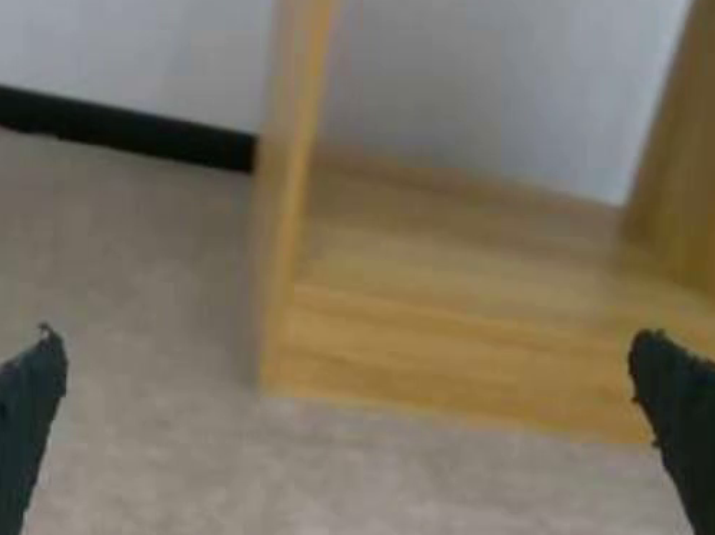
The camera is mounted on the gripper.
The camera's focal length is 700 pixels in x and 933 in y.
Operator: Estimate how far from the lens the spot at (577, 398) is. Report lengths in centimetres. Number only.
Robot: 70.1
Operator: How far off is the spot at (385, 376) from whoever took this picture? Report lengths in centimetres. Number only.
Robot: 66.2
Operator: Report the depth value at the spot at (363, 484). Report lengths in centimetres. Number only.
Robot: 58.1
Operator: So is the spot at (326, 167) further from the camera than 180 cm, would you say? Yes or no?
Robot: no
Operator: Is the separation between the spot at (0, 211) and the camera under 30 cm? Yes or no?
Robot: no
